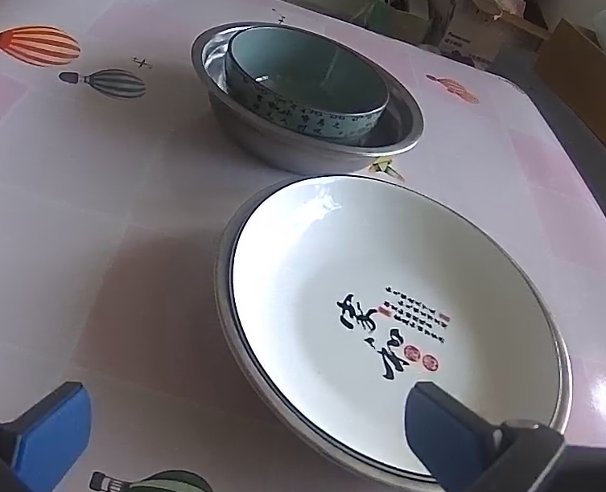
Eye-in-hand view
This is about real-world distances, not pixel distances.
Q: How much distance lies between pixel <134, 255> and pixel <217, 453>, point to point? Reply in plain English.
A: Straight-line distance, pixel <134, 255> to pixel <217, 453>: 11.6 centimeters.
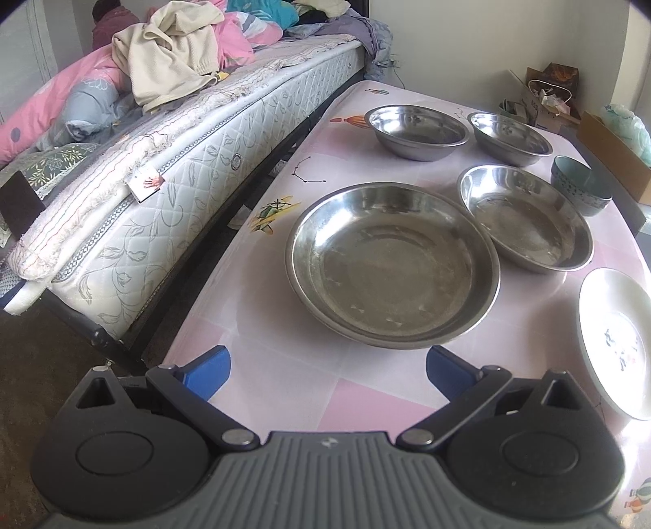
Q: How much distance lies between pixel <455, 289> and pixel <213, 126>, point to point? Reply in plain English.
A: Straight-line distance, pixel <455, 289> to pixel <213, 126>: 59.8 centimeters.
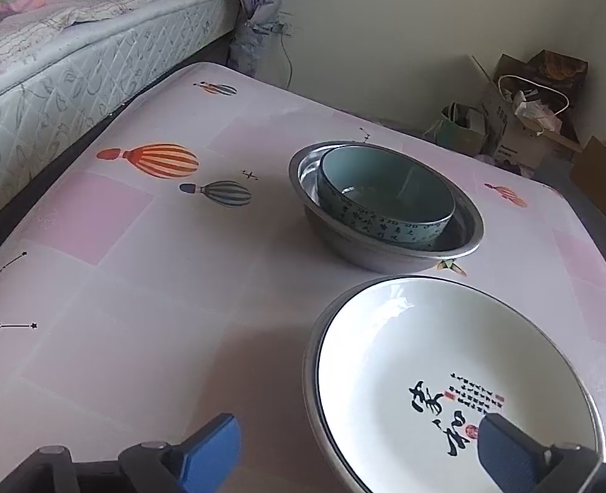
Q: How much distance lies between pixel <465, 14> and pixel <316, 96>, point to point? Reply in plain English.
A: Straight-line distance, pixel <465, 14> to pixel <316, 96>: 71.1 centimeters.
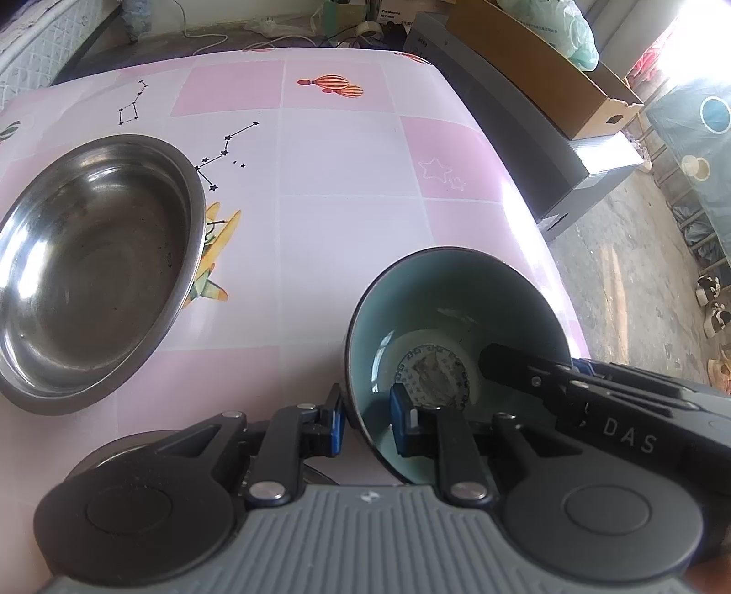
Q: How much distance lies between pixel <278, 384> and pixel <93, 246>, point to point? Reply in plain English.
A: Straight-line distance, pixel <278, 384> to pixel <93, 246>: 15.8 centimeters.
